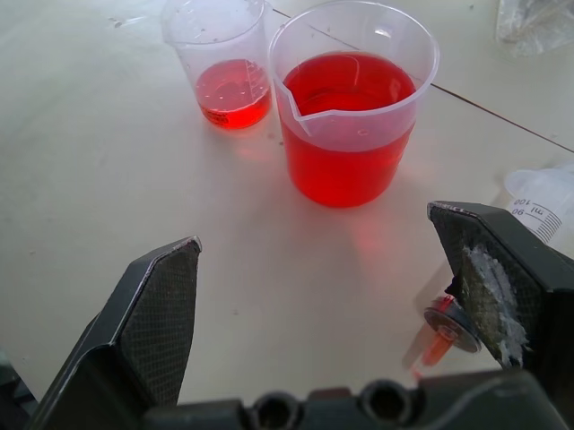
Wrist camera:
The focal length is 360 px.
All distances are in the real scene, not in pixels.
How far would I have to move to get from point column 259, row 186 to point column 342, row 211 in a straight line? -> 6.7 centimetres
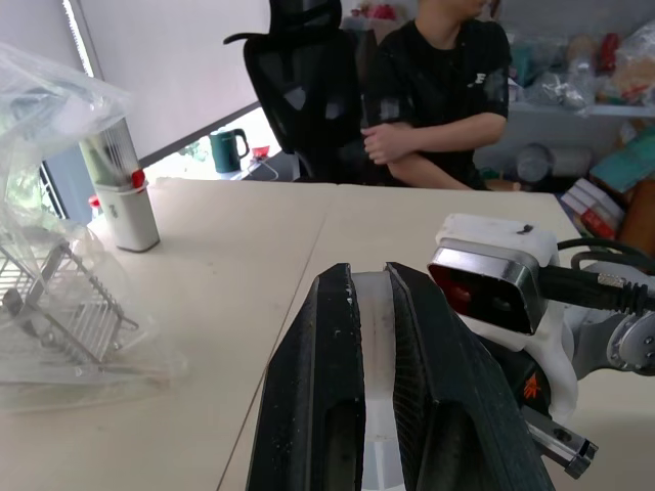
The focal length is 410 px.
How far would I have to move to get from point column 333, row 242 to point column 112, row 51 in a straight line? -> 79.5 centimetres
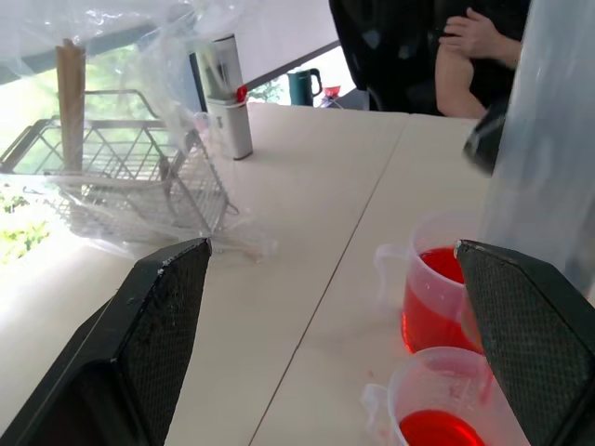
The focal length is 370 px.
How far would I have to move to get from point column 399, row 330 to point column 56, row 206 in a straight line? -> 38.7 centimetres
